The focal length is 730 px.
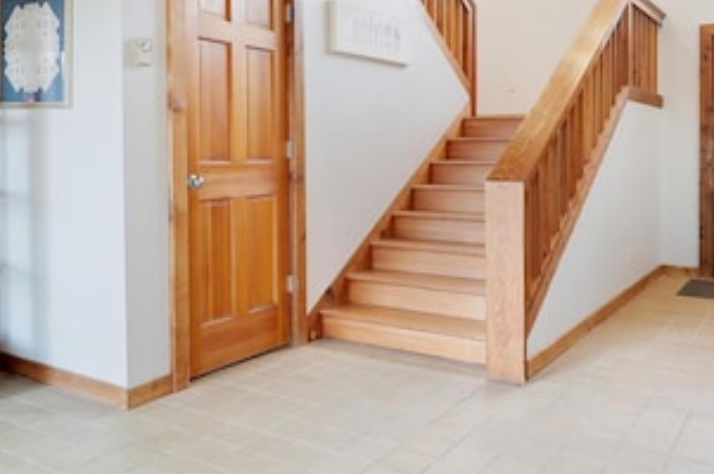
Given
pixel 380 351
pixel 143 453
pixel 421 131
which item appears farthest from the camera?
pixel 421 131

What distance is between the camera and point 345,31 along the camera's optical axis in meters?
4.39

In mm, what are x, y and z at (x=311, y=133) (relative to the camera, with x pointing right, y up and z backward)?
(-272, 617, -4243)

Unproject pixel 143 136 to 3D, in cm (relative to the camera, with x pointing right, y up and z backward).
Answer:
(-96, 46, -319)

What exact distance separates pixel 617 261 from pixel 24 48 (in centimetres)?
399

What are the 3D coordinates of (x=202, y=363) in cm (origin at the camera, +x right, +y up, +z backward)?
(-77, -62, -367)

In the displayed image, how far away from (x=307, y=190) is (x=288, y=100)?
1.76ft

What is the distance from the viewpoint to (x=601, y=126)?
4851 millimetres

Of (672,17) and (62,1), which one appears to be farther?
(672,17)

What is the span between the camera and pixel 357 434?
3.02 meters

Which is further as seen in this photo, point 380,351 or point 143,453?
point 380,351

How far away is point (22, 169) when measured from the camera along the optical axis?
3.47m

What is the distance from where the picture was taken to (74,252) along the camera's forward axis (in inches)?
131

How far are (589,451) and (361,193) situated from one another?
2309 millimetres

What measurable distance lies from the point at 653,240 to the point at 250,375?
398 cm

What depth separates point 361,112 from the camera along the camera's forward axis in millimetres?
4687

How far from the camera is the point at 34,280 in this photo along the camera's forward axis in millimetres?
3519

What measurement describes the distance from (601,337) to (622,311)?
77 centimetres

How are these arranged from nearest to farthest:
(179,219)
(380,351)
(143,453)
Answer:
(143,453) → (179,219) → (380,351)

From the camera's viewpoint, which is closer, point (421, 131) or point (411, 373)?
point (411, 373)

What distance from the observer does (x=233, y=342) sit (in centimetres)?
385

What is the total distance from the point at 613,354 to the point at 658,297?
5.50 feet

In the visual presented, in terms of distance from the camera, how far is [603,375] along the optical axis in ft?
12.4
